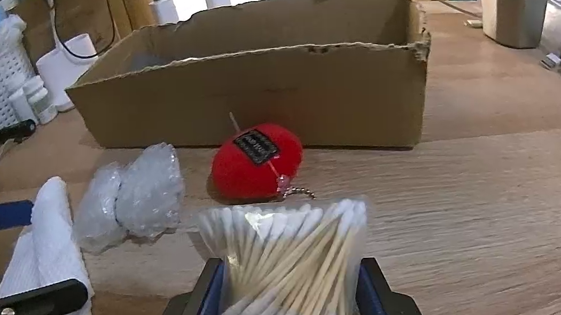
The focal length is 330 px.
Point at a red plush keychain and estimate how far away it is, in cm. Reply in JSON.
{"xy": [258, 163], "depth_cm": 16.7}
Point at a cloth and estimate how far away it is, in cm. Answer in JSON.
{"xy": [47, 257], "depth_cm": 15.8}
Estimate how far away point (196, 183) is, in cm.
20.1
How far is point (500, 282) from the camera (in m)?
0.117
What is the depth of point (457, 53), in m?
0.276
